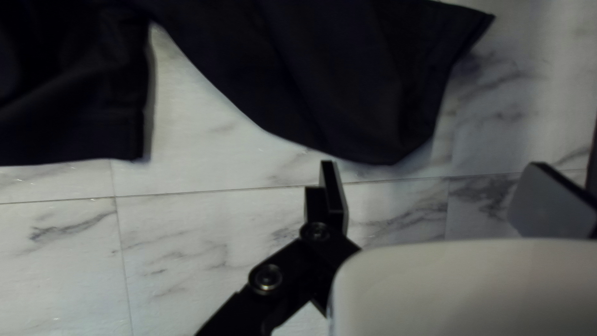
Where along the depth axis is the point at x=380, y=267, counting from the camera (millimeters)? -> Somewhere near 72 millimeters.
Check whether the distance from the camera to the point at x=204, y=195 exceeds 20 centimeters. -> Yes
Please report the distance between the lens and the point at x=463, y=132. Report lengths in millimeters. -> That's 317 millimeters.
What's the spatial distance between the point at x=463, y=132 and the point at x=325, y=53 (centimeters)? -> 16.2 centimeters
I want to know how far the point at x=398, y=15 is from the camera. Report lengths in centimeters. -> Its depth is about 27.4 centimeters.
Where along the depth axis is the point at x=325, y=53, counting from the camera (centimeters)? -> I'd say 25.7 centimeters.
